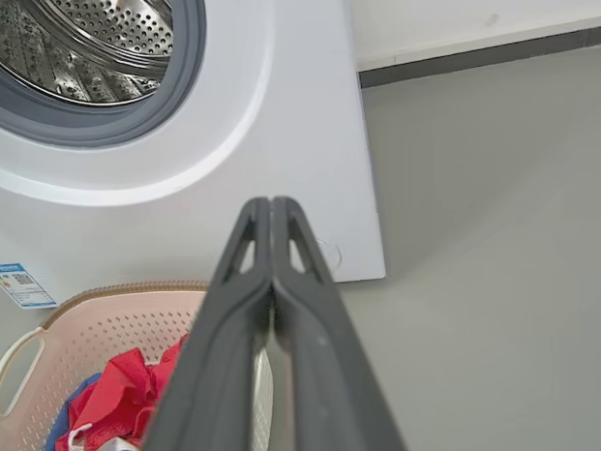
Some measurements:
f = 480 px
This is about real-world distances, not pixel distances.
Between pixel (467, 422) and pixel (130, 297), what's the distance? 43 cm.
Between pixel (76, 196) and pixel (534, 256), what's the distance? 64 cm.
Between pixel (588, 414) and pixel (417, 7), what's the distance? 80 cm.
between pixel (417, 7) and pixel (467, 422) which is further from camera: Pixel (417, 7).
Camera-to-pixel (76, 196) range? 60 cm.
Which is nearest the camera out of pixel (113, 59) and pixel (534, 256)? Pixel (534, 256).
